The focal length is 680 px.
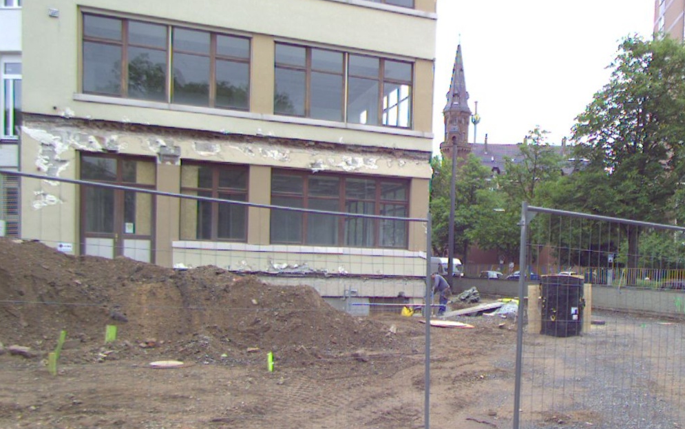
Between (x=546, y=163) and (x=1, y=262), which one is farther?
(x=546, y=163)

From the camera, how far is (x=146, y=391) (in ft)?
24.7

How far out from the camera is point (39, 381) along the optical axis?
7791 mm

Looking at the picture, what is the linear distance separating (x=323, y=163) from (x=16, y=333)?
14396 millimetres

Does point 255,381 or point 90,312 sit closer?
point 255,381

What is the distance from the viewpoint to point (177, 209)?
23408mm

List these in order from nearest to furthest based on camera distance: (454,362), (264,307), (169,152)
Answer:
(454,362), (264,307), (169,152)

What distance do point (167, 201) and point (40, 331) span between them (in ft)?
38.2

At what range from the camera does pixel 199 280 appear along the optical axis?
1323 cm

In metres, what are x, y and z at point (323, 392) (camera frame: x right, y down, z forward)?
(-0.21, 1.93, 7.62)

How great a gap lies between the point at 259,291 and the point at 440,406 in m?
6.71

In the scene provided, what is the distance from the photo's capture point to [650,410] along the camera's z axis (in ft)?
23.7

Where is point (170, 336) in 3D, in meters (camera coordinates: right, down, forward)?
(-2.83, 1.96, 11.62)

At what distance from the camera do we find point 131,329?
39.3 feet

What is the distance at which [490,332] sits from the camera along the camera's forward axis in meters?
14.9

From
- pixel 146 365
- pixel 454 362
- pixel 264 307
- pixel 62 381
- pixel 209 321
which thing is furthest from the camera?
pixel 264 307

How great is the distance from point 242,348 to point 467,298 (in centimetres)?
1636

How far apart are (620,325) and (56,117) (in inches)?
701

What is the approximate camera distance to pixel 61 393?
7.20 meters

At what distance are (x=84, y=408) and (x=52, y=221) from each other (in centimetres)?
1660

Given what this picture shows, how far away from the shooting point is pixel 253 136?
78.4 feet

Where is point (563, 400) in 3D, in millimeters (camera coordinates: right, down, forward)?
(2677, 2146, 7811)

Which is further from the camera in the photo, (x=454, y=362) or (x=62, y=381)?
(x=454, y=362)
